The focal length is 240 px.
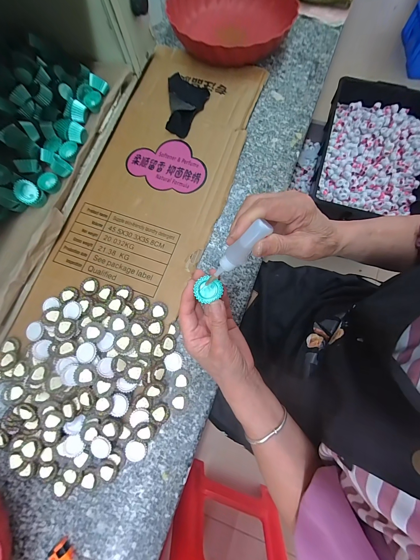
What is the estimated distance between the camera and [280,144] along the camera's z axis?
443mm

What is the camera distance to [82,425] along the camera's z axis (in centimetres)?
33.1

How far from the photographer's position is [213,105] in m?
0.452

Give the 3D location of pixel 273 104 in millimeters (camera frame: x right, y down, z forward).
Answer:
(121, -335, 464)

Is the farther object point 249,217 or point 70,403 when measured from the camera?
point 70,403

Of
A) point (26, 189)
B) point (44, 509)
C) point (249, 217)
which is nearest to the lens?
point (249, 217)

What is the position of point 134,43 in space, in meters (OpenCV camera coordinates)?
(-0.132, -0.411, 0.424)

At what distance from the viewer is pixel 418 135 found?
2.612 ft

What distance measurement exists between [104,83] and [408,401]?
58.7 cm

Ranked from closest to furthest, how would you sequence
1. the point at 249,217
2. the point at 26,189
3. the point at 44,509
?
the point at 249,217
the point at 44,509
the point at 26,189

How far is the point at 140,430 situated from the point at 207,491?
0.699 meters

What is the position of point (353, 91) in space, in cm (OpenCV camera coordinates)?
(48.5, -63.7, 82.3)

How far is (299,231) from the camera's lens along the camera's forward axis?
0.791 ft

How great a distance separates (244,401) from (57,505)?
28.6cm

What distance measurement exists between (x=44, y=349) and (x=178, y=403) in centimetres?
19.9

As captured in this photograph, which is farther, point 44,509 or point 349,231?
point 44,509

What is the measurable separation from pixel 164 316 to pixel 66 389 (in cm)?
15.5

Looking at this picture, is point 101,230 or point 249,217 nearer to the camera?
point 249,217

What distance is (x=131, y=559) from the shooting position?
30.5 cm

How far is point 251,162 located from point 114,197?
24.7 cm

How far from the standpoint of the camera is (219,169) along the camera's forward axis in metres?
0.424

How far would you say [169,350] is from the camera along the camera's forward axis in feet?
1.150

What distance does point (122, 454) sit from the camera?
32.8 cm
